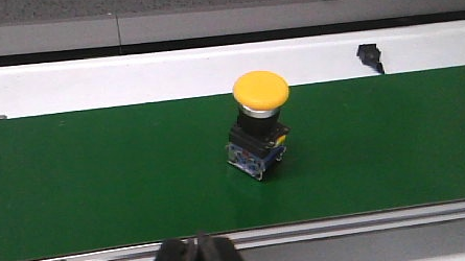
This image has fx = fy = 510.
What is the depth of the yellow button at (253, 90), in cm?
32.5
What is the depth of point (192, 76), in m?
0.590
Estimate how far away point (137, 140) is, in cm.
41.7
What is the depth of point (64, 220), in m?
0.363
